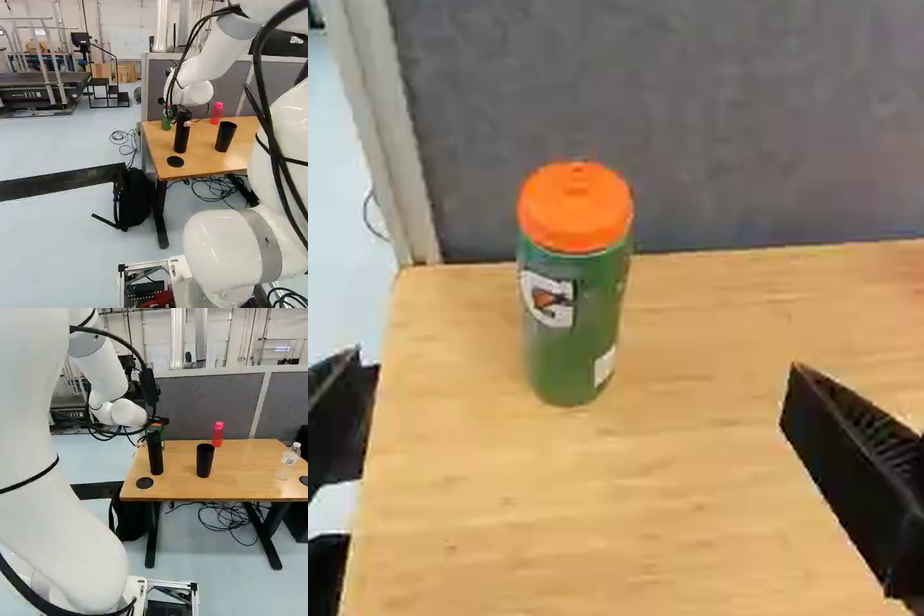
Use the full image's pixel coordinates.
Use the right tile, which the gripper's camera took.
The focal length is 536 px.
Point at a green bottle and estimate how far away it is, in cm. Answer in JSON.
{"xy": [575, 299], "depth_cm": 33.2}
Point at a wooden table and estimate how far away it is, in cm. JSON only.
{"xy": [510, 590], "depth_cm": 34.8}
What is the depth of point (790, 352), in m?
0.48
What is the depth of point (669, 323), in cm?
49.9
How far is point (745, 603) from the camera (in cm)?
34.7
